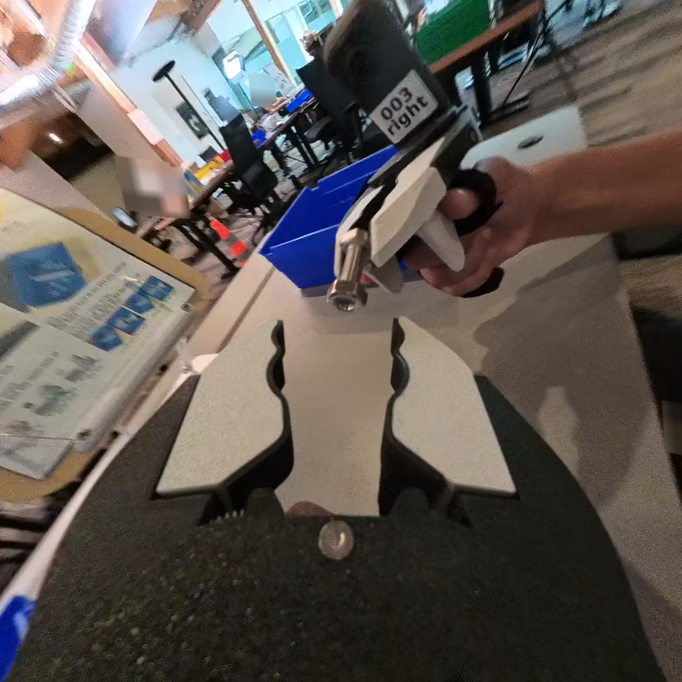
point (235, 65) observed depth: 3.485 m
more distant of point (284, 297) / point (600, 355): point (284, 297)
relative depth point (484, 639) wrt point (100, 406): -0.295 m
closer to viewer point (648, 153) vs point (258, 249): point (648, 153)
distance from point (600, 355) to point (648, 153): 0.149 m
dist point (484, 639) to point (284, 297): 0.556 m
